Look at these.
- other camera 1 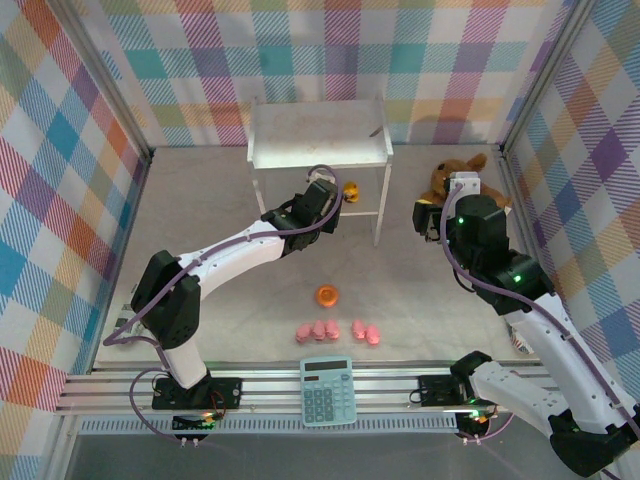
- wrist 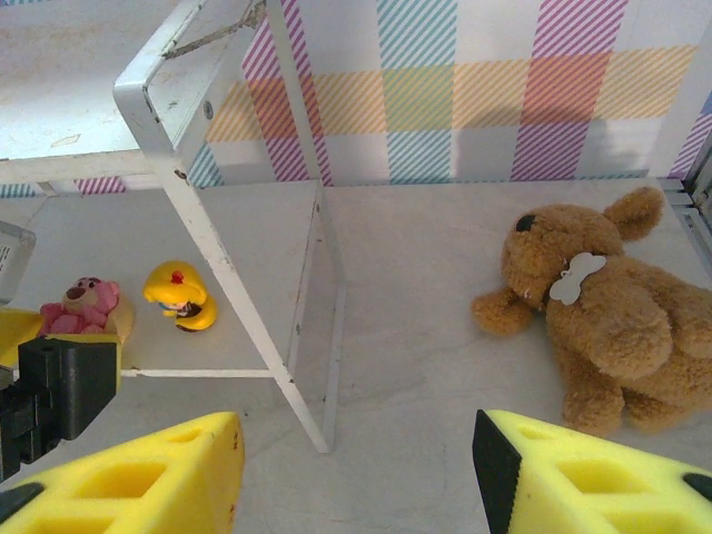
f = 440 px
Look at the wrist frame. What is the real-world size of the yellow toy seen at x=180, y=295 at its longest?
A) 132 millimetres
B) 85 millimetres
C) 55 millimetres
C
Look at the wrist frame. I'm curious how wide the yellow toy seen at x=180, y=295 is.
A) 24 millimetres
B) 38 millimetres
B
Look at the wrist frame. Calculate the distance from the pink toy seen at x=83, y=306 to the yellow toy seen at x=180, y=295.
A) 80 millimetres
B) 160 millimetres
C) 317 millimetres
A
